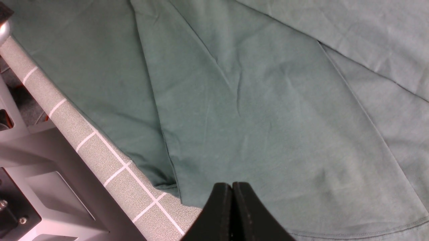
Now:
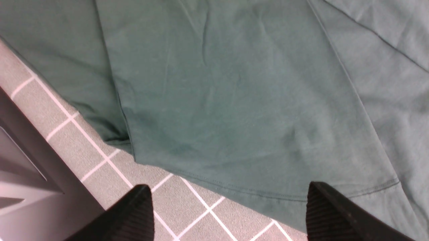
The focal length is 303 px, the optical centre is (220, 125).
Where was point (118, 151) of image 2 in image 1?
[165, 194]
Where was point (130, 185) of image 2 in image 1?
[175, 225]
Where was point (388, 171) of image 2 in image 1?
[419, 209]
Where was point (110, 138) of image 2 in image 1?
[158, 183]
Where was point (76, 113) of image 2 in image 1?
[130, 162]
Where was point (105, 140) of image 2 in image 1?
[154, 184]
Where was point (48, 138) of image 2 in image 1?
[105, 184]
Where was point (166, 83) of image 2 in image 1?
[206, 133]
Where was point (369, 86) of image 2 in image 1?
[392, 129]
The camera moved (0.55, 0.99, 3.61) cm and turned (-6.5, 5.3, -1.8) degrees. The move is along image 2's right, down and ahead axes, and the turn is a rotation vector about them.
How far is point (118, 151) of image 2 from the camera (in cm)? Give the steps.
In image 1: (165, 194)
Lens distortion: small
Without the rotation = (165, 194) rotated by (6.5, -5.3, 1.8) degrees = (135, 157)
Disparity in x = 135 - 118 = 17 px
Pixels from centre = 135 - 220 = -85 px
Depth = (focal length * move right - pixels from centre * move ahead) / disparity = (303 * 0.55 - (-85) * 3.61) / 17 = (166.65 - (-306.85)) / 17 = 473.5 / 17 = 27.9 cm
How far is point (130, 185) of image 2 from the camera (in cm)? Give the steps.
In image 1: (175, 225)
Lens distortion: small
Without the rotation = (175, 225) rotated by (6.5, -5.3, 1.8) degrees = (145, 188)
Disparity in x = 145 - 130 = 15 px
Pixels from centre = 145 - 220 = -75 px
Depth = (focal length * move right - pixels from centre * move ahead) / disparity = (303 * 0.55 - (-75) * 3.61) / 15 = (166.65 - (-270.75)) / 15 = 437.4 / 15 = 29.2 cm
